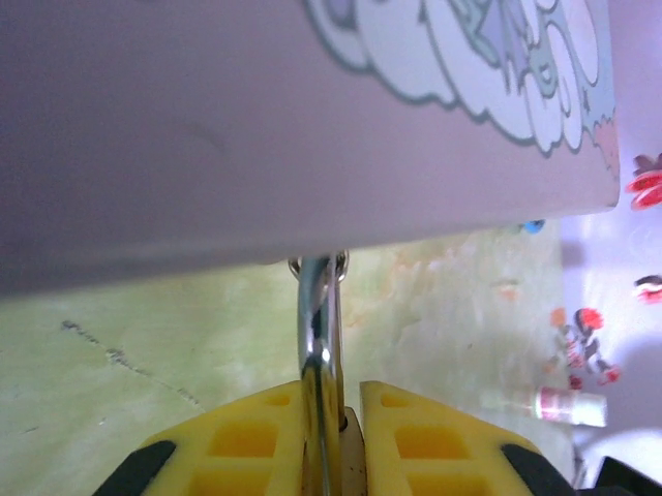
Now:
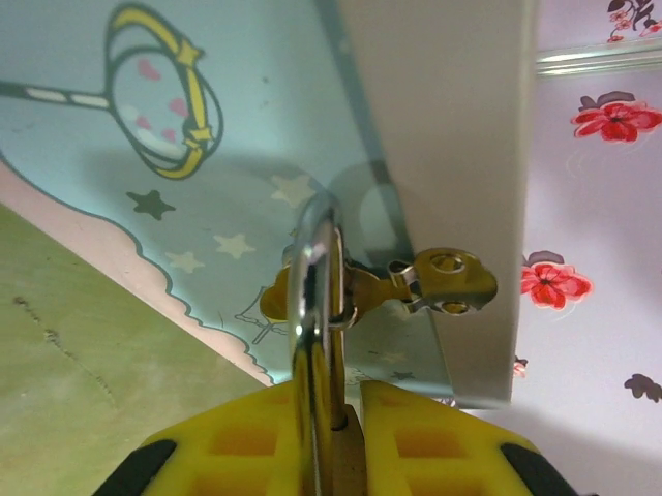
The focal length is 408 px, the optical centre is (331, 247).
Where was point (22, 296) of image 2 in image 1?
[70, 319]
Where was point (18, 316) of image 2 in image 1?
[72, 342]
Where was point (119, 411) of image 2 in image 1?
hidden
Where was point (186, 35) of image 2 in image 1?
out of view
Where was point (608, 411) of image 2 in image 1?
out of view
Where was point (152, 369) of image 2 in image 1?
[239, 369]
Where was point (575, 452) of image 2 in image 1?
out of view
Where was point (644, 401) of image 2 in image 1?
out of view
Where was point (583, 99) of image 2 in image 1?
out of view
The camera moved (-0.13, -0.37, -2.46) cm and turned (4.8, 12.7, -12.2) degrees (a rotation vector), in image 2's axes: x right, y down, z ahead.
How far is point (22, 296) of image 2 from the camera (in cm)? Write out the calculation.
In image 1: (70, 319)
Lens distortion: small
Without the rotation = (70, 319) rotated by (-4.8, -12.7, 12.2) degrees = (-103, 292)
Shift in x = -103 - 22 = -125 px
Pixels from centre = -103 - 331 = -434 px
Depth = (focal length * move right - pixels from centre * move ahead) / shift = (408 * (-0.13) - (-434) * (-2.46)) / (-125) = (-53.04 - 1067.64) / (-125) = -1120.68 / (-125) = 9.0 cm
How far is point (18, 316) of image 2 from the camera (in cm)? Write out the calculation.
In image 1: (72, 342)
Lens distortion: small
Without the rotation = (72, 342) rotated by (-4.8, -12.7, 12.2) degrees = (-109, 321)
Shift in x = -109 - 18 = -127 px
Pixels from centre = -109 - 331 = -440 px
Depth = (focal length * move right - pixels from centre * move ahead) / shift = (408 * (-0.13) - (-440) * (-2.46)) / (-127) = (-53.04 - 1082.4) / (-127) = -1135.44 / (-127) = 8.9 cm
